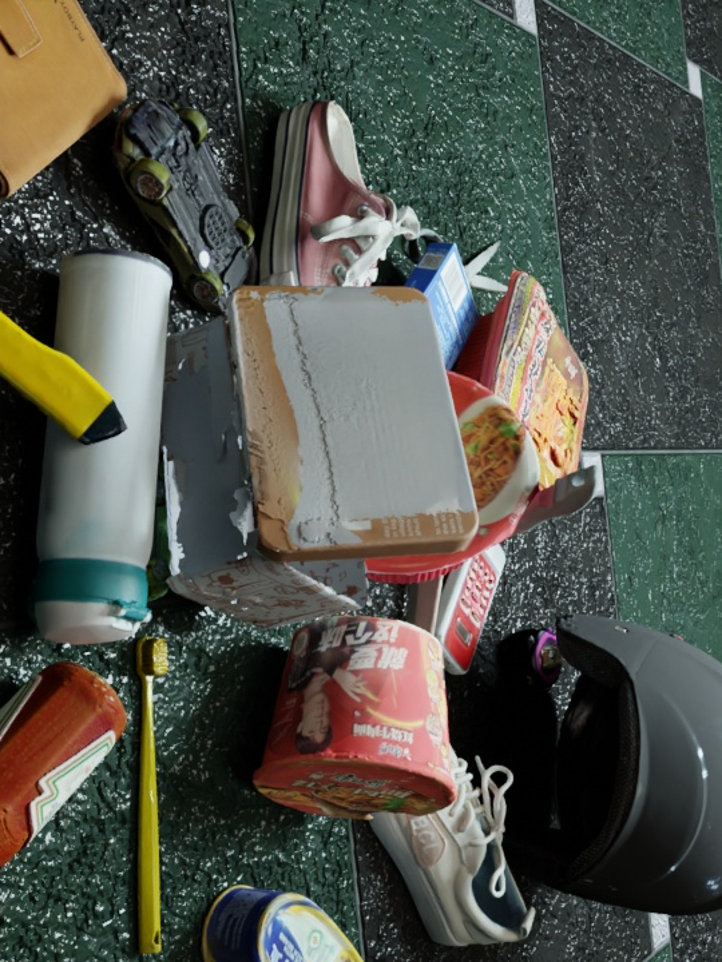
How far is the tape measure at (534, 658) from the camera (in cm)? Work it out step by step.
Edges: (497, 659), (563, 659)
Actual size parallel to the image plane: about 6.0 cm
Size in the image = 563 - 497 = 66 px
Focal length: about 1230 px
Distance = focal length * actual size / size in the image = 1230 * 6.0 / 66 = 111.8 cm
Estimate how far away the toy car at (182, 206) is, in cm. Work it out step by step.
Edges: (133, 101), (221, 310)
Actual size parallel to the image plane: about 15.1 cm
Size in the image = sqrt((221 - 133)^2 + (310 - 101)^2) = 227 px
Distance = focal length * actual size / size in the image = 1230 * 15.1 / 227 = 81.8 cm
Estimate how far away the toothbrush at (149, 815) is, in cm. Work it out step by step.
Edges: (151, 637), (151, 953)
Actual size parallel to the image plane: about 19.4 cm
Size in the image = 953 - 637 = 316 px
Distance = focal length * actual size / size in the image = 1230 * 19.4 / 316 = 75.5 cm
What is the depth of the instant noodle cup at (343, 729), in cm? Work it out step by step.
Edges: (253, 774), (454, 774)
Actual size parallel to the image plane: about 13.8 cm
Size in the image = 454 - 253 = 201 px
Distance = focal length * actual size / size in the image = 1230 * 13.8 / 201 = 84.4 cm
